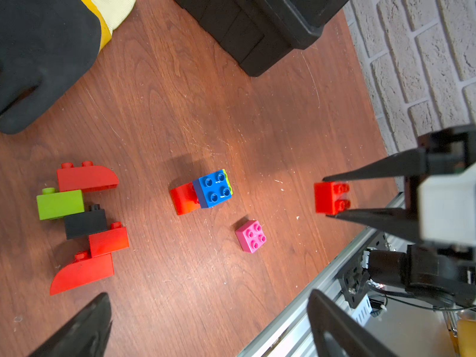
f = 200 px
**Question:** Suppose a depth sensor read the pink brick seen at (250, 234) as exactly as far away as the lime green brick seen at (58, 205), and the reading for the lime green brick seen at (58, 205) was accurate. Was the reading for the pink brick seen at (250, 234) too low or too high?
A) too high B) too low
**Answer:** B

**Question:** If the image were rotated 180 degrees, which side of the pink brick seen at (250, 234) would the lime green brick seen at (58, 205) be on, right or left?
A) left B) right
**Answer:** B

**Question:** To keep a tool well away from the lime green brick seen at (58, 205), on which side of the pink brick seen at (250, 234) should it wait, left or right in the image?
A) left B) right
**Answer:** B

